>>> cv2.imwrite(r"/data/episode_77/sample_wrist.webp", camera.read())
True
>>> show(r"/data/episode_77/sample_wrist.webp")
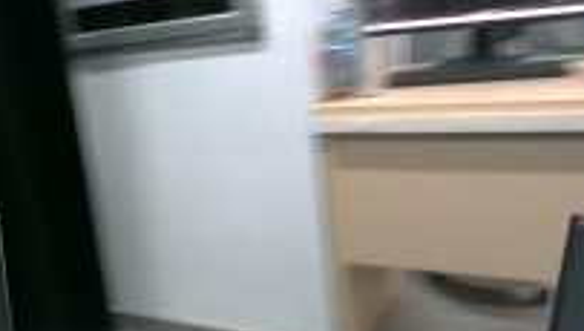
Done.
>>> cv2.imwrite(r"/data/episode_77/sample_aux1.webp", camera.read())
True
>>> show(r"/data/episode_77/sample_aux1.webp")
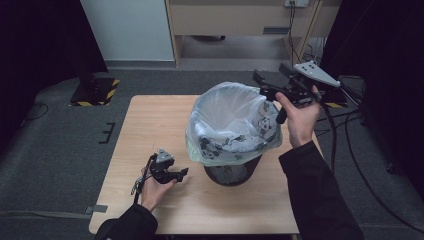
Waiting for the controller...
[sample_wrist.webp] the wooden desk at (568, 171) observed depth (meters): 1.36
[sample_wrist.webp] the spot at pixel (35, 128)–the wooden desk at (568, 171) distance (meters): 1.24
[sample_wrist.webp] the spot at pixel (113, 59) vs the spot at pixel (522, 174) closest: spot at pixel (522, 174)
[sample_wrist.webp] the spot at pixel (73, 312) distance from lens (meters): 1.69
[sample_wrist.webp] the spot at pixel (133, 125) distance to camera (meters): 1.75
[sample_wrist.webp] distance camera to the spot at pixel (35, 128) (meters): 1.55
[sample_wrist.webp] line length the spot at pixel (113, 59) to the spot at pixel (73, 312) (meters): 0.72
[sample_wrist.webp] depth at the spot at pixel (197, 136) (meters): 1.68
